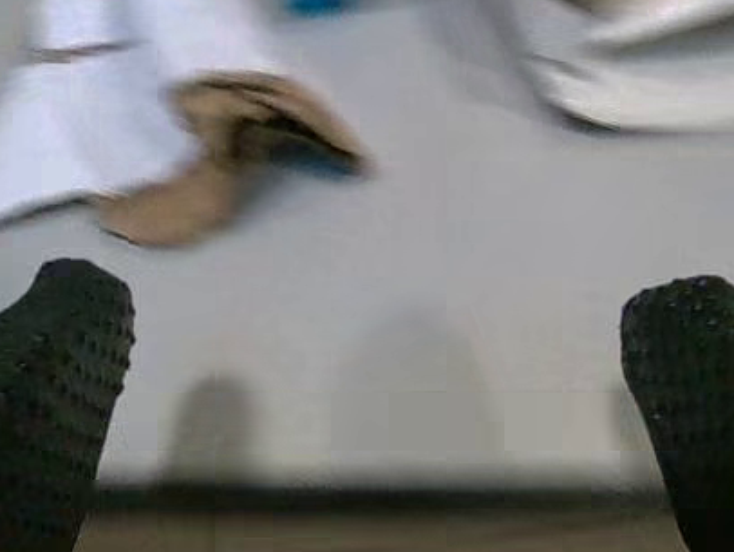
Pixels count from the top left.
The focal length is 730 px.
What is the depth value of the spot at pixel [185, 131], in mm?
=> 192 millimetres
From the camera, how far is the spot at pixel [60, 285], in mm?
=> 85 millimetres
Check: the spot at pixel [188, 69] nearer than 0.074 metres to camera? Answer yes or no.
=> No
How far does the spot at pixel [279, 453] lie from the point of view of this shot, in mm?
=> 141 millimetres
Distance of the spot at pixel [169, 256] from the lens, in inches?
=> 7.0 inches
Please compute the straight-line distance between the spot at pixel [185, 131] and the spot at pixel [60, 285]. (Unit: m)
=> 0.114 metres
